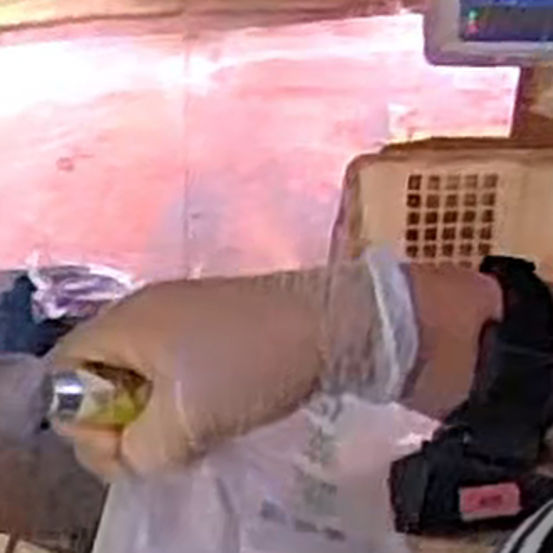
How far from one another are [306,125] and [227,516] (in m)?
1.593

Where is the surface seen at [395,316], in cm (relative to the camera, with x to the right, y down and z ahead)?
(4.3, 1.5, 48.9)

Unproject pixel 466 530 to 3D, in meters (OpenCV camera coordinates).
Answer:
(0.072, 0.095, 0.514)

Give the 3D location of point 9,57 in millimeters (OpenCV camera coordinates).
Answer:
(-447, -364, 2189)

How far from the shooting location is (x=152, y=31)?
86.81 inches

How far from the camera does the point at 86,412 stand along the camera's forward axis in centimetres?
48.6

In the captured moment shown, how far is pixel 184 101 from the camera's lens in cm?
208.7

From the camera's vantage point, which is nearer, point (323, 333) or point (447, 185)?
point (323, 333)

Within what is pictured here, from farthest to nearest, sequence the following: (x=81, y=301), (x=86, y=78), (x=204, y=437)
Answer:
(x=86, y=78), (x=81, y=301), (x=204, y=437)

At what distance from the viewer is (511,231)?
43.38 inches

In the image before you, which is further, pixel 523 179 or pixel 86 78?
pixel 86 78

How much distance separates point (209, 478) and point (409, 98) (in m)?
1.629

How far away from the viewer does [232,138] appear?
6.726ft

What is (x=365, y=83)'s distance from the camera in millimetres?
2093

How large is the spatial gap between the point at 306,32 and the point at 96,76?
1.166 feet

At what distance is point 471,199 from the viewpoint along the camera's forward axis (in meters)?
1.083

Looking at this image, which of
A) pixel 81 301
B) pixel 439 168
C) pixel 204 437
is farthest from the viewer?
pixel 81 301

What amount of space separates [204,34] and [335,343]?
175.1 centimetres

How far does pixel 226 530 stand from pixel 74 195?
1.536 meters

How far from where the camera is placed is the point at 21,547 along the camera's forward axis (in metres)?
1.065

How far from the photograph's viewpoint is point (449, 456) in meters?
0.519

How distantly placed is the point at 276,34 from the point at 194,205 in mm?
374

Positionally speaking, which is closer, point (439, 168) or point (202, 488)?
point (202, 488)
